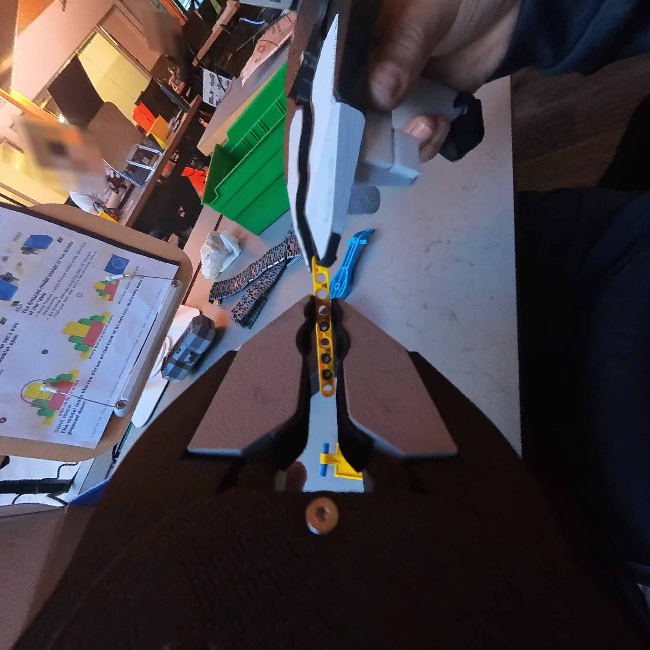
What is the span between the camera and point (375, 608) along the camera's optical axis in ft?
0.131

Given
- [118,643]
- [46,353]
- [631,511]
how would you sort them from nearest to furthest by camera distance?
[118,643]
[631,511]
[46,353]

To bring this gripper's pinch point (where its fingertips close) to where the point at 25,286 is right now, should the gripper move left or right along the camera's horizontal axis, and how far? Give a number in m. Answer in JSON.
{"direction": "left", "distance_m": 0.406}

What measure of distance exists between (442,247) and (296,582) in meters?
0.253

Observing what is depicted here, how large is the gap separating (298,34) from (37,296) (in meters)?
0.453

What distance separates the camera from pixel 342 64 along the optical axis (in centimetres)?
10.6

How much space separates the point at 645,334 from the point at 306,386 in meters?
0.190

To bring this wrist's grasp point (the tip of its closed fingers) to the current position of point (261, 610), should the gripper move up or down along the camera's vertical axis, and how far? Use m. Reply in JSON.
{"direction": "down", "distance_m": 0.056}

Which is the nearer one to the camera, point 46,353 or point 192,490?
point 192,490

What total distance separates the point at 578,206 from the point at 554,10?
0.174 meters

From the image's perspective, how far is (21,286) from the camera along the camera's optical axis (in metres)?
0.368

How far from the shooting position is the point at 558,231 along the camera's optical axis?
0.849 ft

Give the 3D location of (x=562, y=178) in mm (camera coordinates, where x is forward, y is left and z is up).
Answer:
(853, -742, 458)

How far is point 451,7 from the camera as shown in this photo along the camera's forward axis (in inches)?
4.87

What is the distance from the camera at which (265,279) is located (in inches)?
15.49

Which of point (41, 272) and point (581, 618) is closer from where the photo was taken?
point (581, 618)

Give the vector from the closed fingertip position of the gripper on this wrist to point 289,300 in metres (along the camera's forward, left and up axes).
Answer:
(0.201, 0.046, 0.016)

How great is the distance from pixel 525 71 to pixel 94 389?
5.637 feet

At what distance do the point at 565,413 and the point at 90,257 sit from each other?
1.919ft

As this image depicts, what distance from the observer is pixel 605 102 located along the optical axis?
33.91 inches

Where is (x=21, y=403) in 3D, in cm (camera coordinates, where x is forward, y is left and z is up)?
(33.6, 37.4, -9.6)

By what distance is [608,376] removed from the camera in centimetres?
16.0

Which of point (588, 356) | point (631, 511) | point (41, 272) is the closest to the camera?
point (631, 511)

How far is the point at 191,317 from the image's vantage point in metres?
0.520

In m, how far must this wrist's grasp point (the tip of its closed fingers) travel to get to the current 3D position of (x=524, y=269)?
0.226

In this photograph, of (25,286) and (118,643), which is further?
(25,286)

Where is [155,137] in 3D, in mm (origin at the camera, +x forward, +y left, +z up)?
(2017, 1256, 1386)
